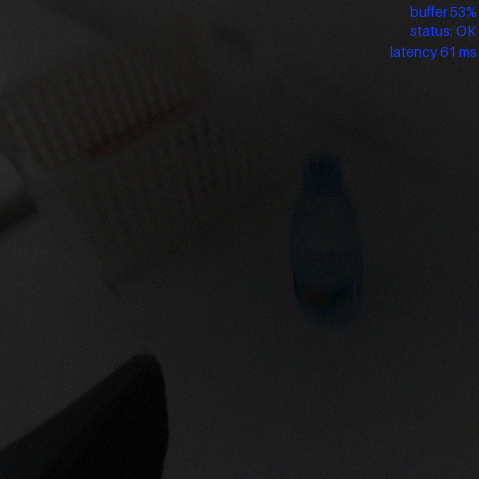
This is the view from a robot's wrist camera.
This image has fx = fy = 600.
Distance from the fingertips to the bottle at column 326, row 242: 37.4 cm.
